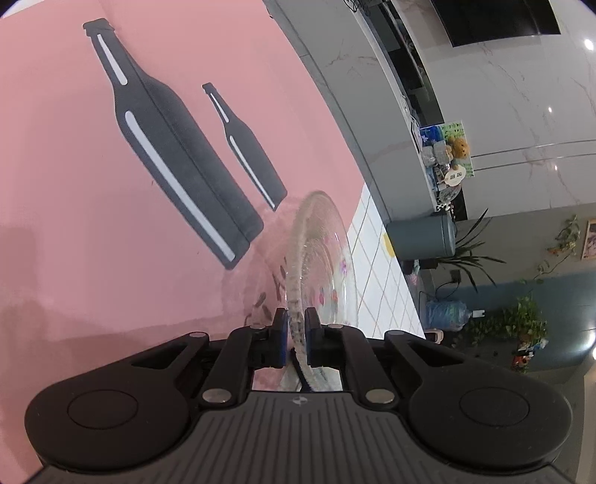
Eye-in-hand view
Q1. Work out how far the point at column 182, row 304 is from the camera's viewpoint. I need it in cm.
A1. About 12.6 centimetres.

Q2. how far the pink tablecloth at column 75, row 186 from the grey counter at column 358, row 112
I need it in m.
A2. It's about 1.357 metres.

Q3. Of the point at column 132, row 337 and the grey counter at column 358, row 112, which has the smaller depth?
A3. The point at column 132, row 337 sits closer.

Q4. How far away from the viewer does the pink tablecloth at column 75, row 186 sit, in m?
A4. Somewhere near 0.087 metres.

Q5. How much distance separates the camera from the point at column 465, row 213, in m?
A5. 1.606 metres, roughly.

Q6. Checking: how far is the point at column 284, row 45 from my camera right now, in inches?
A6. It's about 8.9 inches away.

